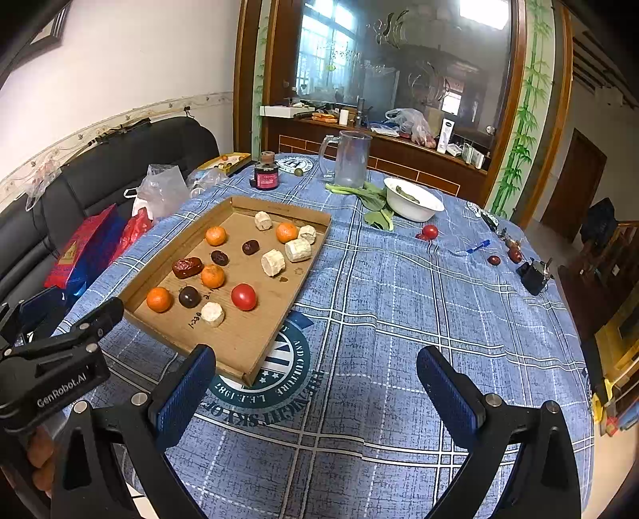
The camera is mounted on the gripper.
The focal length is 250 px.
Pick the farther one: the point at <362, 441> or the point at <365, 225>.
the point at <365, 225>
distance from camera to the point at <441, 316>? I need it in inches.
about 12.5 inches
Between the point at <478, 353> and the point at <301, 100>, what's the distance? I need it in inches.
about 59.7 inches
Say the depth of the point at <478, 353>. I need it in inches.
about 10.7 inches
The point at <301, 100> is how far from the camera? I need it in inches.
about 47.2 inches
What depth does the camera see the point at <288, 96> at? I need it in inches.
about 46.7 inches
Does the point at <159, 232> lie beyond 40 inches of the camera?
no
